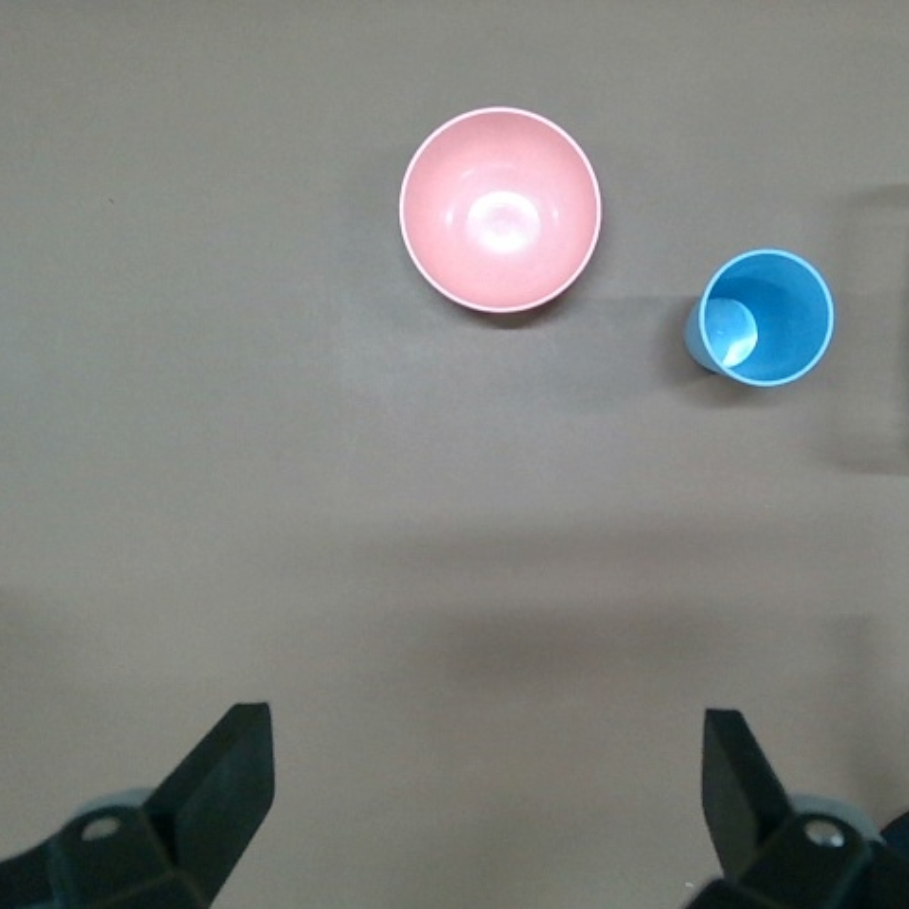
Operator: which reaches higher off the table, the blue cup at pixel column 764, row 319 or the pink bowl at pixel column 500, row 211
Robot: It's the blue cup.
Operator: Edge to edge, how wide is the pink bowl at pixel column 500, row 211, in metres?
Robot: It's about 0.137 metres across.
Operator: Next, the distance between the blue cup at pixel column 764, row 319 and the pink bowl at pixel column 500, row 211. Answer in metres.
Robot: I get 0.207 metres.
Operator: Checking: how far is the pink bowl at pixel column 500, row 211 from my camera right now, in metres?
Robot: Its depth is about 0.530 metres.
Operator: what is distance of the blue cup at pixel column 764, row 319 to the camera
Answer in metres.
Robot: It's 0.535 metres away.
